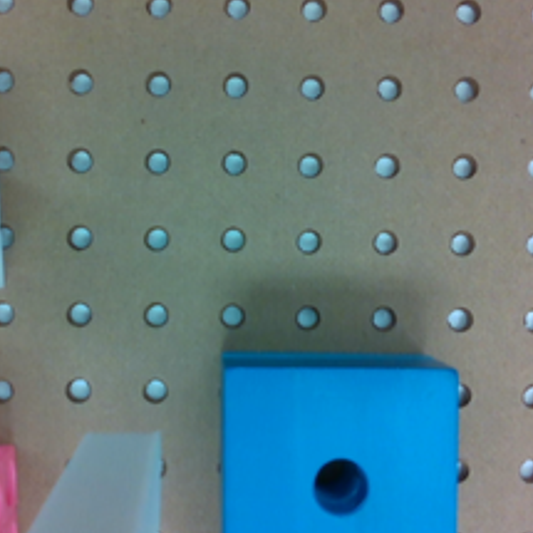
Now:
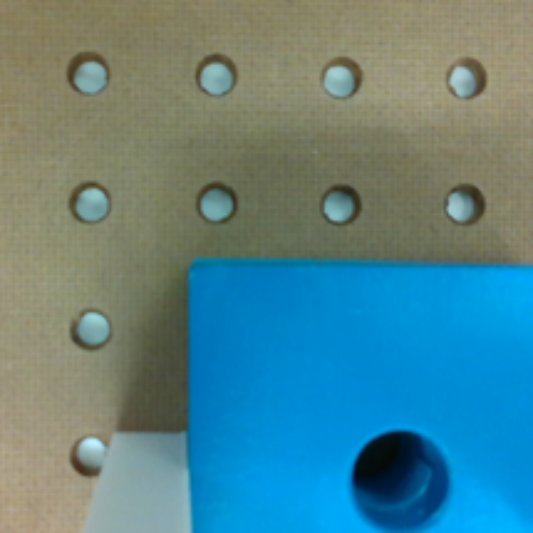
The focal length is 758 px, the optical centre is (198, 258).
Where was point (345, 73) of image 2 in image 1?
[312, 236]
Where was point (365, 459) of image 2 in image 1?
[323, 474]
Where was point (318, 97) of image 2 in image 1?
[295, 253]
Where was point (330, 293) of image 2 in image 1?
[293, 383]
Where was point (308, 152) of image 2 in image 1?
[288, 286]
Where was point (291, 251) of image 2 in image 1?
[277, 346]
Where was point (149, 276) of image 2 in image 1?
[191, 360]
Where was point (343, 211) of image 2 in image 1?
[309, 320]
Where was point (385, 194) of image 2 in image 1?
[335, 312]
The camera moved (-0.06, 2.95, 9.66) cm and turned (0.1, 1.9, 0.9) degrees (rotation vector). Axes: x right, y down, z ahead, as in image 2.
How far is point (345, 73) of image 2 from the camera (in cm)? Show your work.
Same point in image 1: (312, 236)
Lens distortion: small
With the camera's turn undone = (312, 236) rotated by (-0.1, -1.9, -0.9) degrees = (286, 236)
Shift in y = 236 - 73 = 163 px
Pixels from centre = 236 - 258 = -22 px
Depth = (focal length × move down - pixels from centre × move ahead) / shift = (758 × 2.95 - (-22) × 9.66) / 163 = (2236.1 - (-212.52)) / 163 = 2448.62 / 163 = 15.0 cm
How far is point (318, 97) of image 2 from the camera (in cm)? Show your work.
Same point in image 1: (295, 253)
Lens distortion: small
With the camera's turn undone = (295, 253) rotated by (-0.1, -1.9, -0.9) degrees = (269, 253)
Shift in y = 253 - 97 = 156 px
Pixels from centre = 253 - 258 = -5 px
Depth = (focal length × move down - pixels from centre × move ahead) / shift = (758 × 2.95 - (-5) × 9.66) / 156 = (2236.1 - (-48.3)) / 156 = 2284.4 / 156 = 14.6 cm
